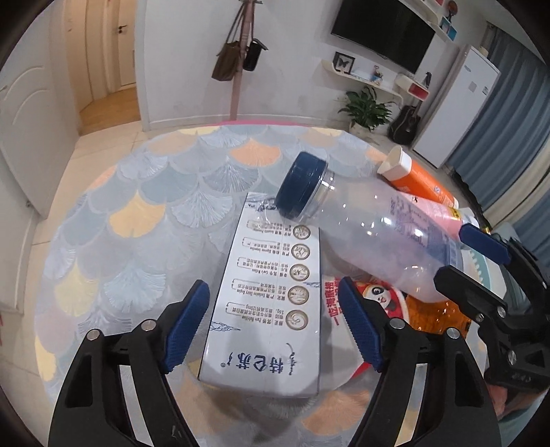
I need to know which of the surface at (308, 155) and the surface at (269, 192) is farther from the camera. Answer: surface at (269, 192)
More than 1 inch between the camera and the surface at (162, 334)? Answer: yes
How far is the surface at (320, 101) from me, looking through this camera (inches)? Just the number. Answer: 62.0
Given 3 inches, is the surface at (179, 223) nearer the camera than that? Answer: no
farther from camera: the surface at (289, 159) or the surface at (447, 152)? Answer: surface at (447, 152)
